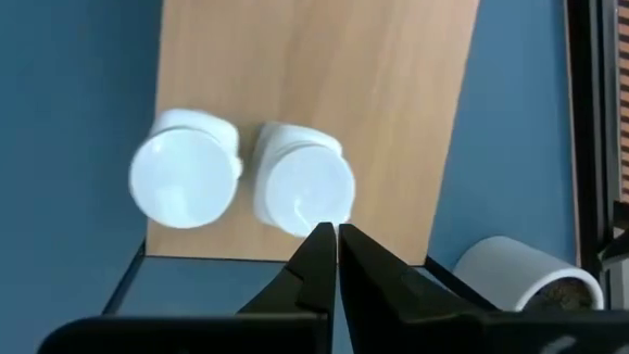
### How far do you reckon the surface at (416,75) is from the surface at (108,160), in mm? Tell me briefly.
Estimated: 213 mm.

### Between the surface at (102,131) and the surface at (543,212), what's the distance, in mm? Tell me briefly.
Somewhere around 382 mm.

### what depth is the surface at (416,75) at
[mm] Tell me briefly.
Approximately 234 mm.

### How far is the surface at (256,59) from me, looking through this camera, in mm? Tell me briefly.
About 208 mm.

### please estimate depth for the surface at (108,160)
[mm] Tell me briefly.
234 mm from the camera.

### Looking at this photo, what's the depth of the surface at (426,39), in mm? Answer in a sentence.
I'd say 232 mm.

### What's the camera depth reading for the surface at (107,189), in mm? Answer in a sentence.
I'd estimate 237 mm.

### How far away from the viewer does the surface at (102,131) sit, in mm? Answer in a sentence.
The depth is 231 mm.

